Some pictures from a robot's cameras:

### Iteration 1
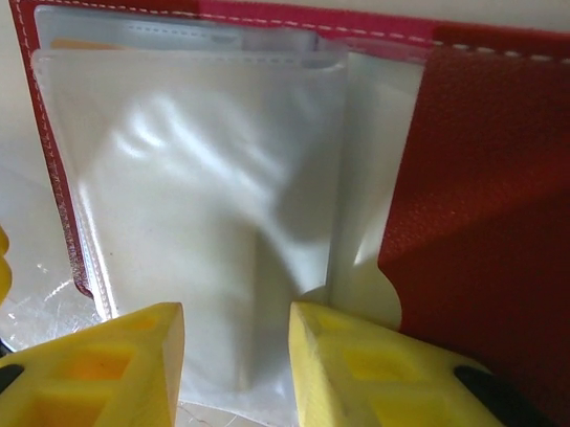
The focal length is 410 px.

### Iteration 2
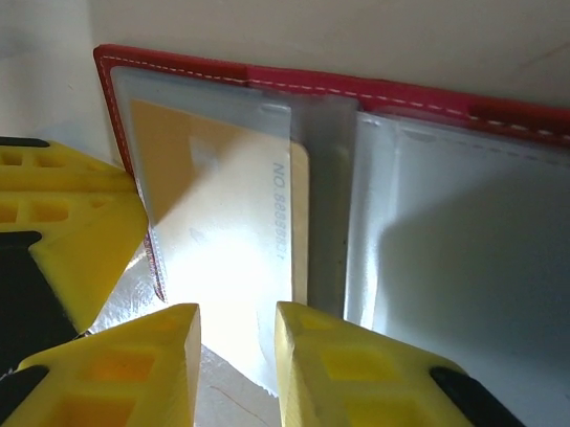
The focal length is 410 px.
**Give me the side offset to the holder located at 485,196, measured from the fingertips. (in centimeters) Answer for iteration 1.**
Right: 3.5cm


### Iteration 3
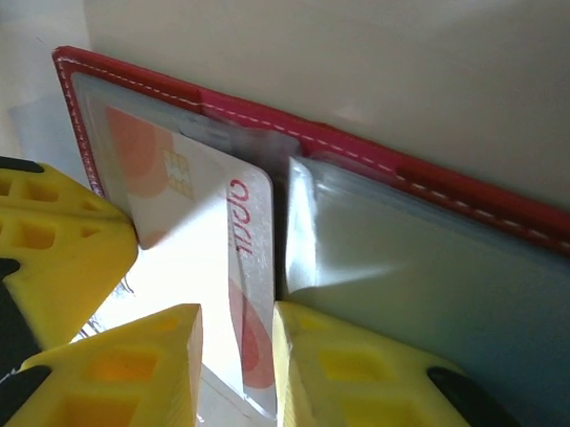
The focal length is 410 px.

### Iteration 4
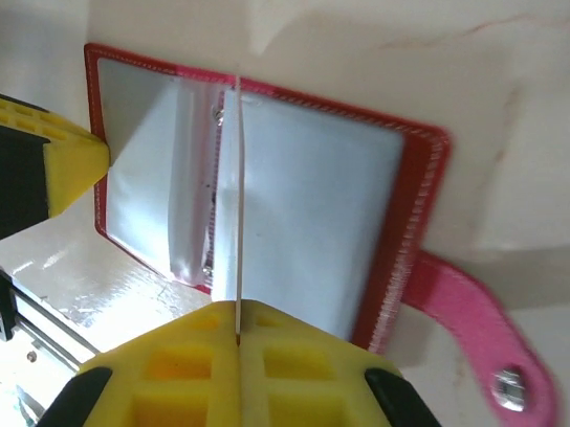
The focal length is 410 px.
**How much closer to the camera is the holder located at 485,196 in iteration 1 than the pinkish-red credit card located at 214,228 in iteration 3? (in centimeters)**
3.8cm

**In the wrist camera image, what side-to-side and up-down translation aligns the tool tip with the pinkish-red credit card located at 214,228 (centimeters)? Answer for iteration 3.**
Left: 0.6cm / up: 1.8cm

